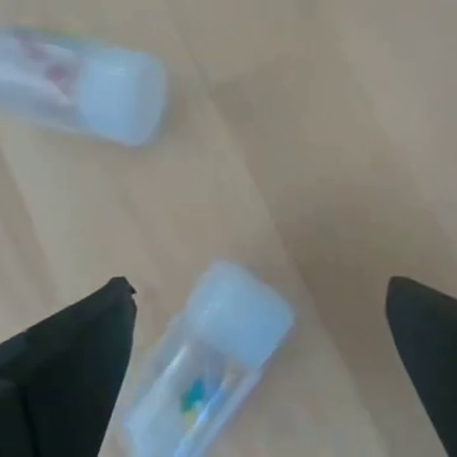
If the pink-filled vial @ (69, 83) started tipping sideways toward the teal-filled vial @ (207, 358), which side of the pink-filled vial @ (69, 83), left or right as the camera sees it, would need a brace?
right
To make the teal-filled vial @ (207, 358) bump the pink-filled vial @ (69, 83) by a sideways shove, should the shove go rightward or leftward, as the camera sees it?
leftward
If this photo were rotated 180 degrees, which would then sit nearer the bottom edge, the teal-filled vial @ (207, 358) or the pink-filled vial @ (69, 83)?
the pink-filled vial
